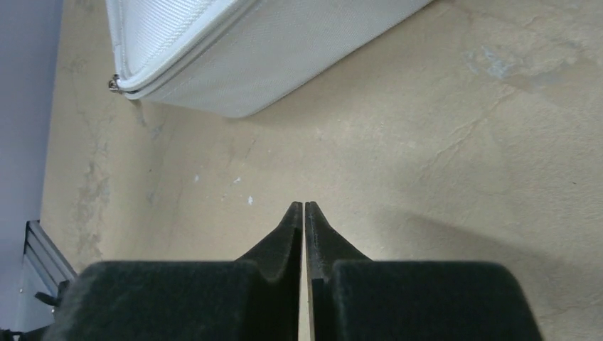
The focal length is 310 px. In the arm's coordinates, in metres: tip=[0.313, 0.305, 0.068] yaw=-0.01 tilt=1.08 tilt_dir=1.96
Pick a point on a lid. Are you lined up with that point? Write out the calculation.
Lid: pixel (158, 28)
Spot straight below the gripper: (357, 203)
Offset right in the image ≈ -0.064 m
Offset up in the image ≈ 0.091 m
Image right, in the arm's axes = (cos(yaw), sin(yaw)) = (cos(-0.01), sin(-0.01)) = (1.000, -0.010)
Image up, in the arm's axes = (-sin(yaw), cos(yaw)) = (0.010, 1.000)
Move = offset right * image right + offset up * image up = -0.064 * (1.000, -0.010) + 0.091 * (0.010, 1.000) = (-0.063, 0.092) m
Target = tip + move = (0.313, 0.305) + (-0.063, 0.092) = (0.250, 0.397) m
Length of the move = sqrt((-0.063)^2 + 0.092^2) = 0.112 m
Lined up (within 0.02 m)? 0.112 >= 0.02, so no
